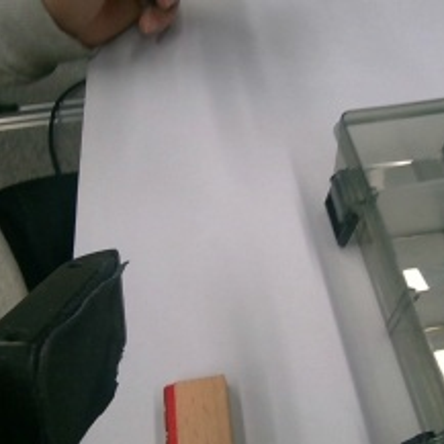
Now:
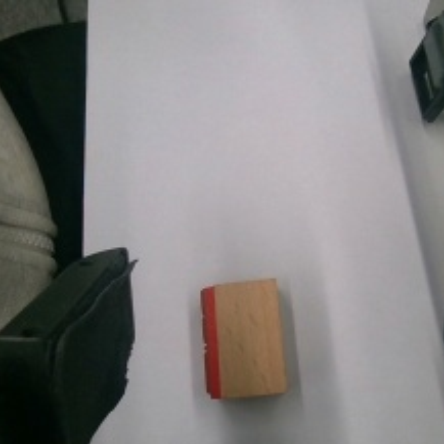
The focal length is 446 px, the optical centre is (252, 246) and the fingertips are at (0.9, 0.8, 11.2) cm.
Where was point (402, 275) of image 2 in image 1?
[329, 369]
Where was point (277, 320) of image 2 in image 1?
[225, 409]
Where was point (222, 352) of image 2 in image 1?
[180, 439]
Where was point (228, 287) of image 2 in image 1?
[185, 383]
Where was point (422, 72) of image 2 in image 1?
[333, 211]
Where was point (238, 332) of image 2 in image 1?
[193, 420]
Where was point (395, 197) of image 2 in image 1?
[321, 306]
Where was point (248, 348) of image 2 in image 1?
[202, 434]
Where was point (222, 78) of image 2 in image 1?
[180, 216]
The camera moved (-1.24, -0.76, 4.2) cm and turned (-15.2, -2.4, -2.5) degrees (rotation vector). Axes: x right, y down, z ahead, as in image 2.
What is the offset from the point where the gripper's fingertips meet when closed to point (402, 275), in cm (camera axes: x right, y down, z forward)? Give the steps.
Match in image 1: (329, 369)
Lens distortion: small
With the camera's turn undone = (329, 369) rotated by (15.2, 2.4, 2.5) degrees = (342, 252)
Parallax in x = 342 - 402 = -60 px
Pixels from centre = 342 - 252 = 90 px
Depth = (focal length * move right - pixels from centre * move ahead) / parallax = (446 * (-1.24) - 90 * 4.2) / (-60) = (-553.04 - 378) / (-60) = -931.04 / (-60) = 15.5 cm
Right of the camera = (x - centre x) * depth / focal length = (402 - 252) * 15.5 / 446 = 5.2 cm
Down from the camera = (y - centre y) * depth / focal length = (275 - 246) * 15.5 / 446 = 1.0 cm
Offset = (right, down, depth) - fingertips = (5.2, 1.0, 15.5) - (0.9, 0.8, 11.2) = (4.3, 0.2, 4.3) cm
Between the fingers? no
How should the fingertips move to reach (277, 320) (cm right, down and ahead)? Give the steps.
Match in image 1: (225, 409)
Lens distortion: small
With the camera's turn undone = (225, 409) rotated by (15.2, 2.4, 2.5) degrees = (241, 283)
Parallax in y = 283 - 320 = -37 px
Pixels from centre = 283 - 246 = 37 px
Depth = (focal length * move down - pixels from centre * move ahead) / parallax = (446 * (-0.76) - 37 * 4.2) / (-37) = (-338.96 - 155.4) / (-37) = -494.36 / (-37) = 13.4 cm
Right of the camera = (x - centre x) * depth / focal length = (277 - 252) * 13.4 / 446 = 0.8 cm
Down from the camera = (y - centre y) * depth / focal length = (320 - 246) * 13.4 / 446 = 2.2 cm
Offset = (right, down, depth) - fingertips = (0.8, 2.2, 13.4) - (0.9, 0.8, 11.2) = (-0.1, 1.4, 2.2) cm
Between the fingers? no
